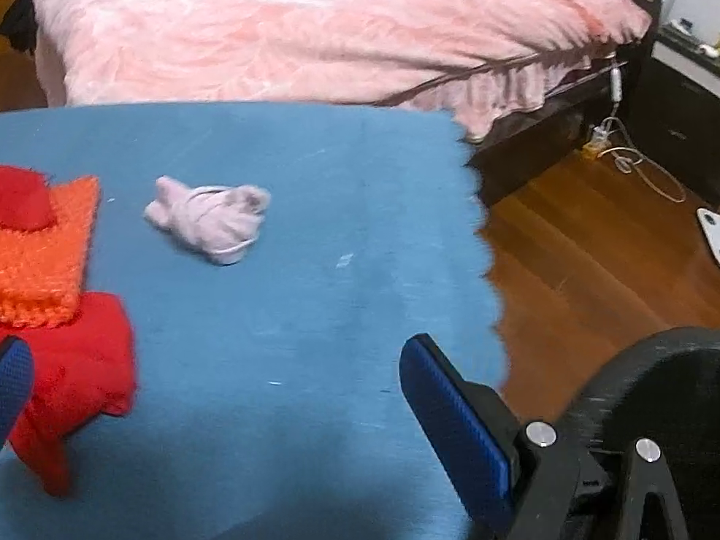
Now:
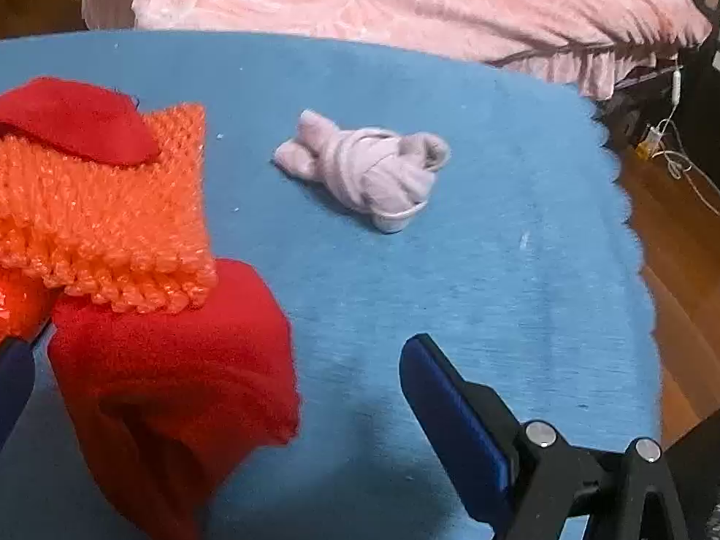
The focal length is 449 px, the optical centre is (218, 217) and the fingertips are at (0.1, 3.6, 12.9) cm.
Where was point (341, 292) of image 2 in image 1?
[178, 310]
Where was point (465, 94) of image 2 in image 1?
[328, 138]
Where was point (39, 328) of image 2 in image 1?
out of view
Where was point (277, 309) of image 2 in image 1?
[127, 323]
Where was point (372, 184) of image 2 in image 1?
[203, 230]
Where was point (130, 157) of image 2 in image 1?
[35, 223]
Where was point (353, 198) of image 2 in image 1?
[190, 241]
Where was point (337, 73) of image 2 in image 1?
[215, 134]
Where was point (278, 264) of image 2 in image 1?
[136, 293]
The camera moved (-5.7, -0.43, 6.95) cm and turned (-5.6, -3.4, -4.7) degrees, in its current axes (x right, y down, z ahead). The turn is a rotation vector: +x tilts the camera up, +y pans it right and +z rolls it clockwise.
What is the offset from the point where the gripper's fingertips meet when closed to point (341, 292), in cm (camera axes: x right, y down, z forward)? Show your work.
In image 1: (178, 310)
Lens distortion: small
With the camera's turn undone = (178, 310) rotated by (5.6, 3.4, 4.7) degrees = (200, 262)
Shift in x = 200 - 341 = -141 px
Pixels from centre = 200 - 218 = -18 px
Depth = (focal length * move right - pixels from centre * move ahead) / shift = (449 * (-5.7) - (-18) * 6.95) / (-141) = (-2559.3 - (-125.1)) / (-141) = -2434.2 / (-141) = 17.3 cm
Right of the camera: about 4.9 cm
Down from the camera: about 3.0 cm
Offset = (right, down, depth) - fingertips = (4.9, 3.0, 17.3) - (0.1, 3.6, 12.9) = (4.8, -0.6, 4.4) cm
Would closing now pinch that exact spot? no
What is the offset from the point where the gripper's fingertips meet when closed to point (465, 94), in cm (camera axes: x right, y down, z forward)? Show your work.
In image 1: (328, 138)
Lens distortion: too large to triangulate
Depth by eye: about 26.7 cm
Right of the camera: about 17.0 cm
Down from the camera: about -8.5 cm
Offset = (right, down, depth) - fingertips = (17.0, -8.5, 26.7) - (0.1, 3.6, 12.9) = (16.9, -12.1, 13.8) cm
Would closing now pinch that exact spot? no
